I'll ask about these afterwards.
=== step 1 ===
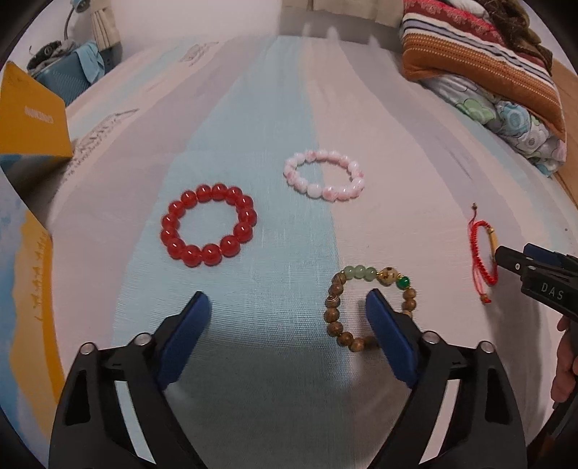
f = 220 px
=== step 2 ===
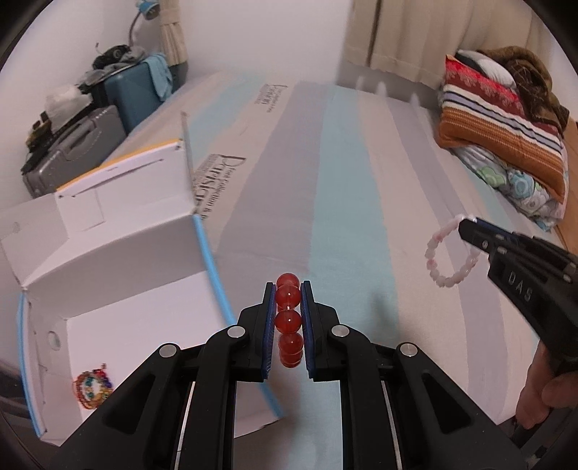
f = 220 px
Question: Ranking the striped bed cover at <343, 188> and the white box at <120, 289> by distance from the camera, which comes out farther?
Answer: the striped bed cover

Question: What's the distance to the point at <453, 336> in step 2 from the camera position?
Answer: 27.4 centimeters

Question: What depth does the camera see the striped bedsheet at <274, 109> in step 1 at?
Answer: 27.9 centimeters

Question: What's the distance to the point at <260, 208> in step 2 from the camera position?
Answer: 41.7 centimeters

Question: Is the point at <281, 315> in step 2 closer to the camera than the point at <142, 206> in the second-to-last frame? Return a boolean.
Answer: true

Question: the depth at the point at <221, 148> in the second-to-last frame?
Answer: 21.3 centimeters

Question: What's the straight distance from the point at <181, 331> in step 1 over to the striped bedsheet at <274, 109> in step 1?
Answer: 30.0 centimeters

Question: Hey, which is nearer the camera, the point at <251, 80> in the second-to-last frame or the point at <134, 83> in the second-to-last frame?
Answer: the point at <251, 80> in the second-to-last frame

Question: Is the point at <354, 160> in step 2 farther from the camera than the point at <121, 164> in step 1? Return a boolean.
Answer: true

